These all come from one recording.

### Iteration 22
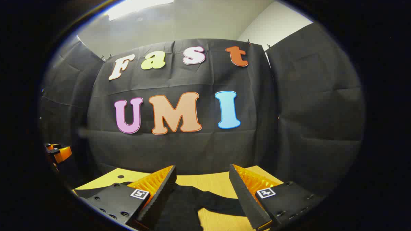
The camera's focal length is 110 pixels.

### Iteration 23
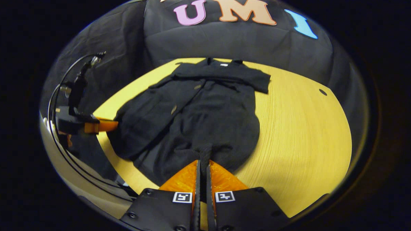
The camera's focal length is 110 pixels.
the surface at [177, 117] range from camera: 23.5 centimetres.
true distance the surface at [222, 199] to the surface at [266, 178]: 12.8 centimetres.
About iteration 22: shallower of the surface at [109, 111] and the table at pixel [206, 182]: The table at pixel [206, 182].
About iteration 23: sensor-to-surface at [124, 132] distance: 21.5 centimetres.
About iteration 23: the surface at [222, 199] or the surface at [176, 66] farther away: The surface at [176, 66].
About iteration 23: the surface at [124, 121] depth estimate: 23.7 centimetres.
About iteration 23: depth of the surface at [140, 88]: 41.2 centimetres.
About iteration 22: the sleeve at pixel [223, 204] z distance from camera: 32.1 centimetres.
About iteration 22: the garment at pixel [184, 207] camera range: 28.1 centimetres.
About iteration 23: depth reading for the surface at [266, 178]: 13.5 centimetres.
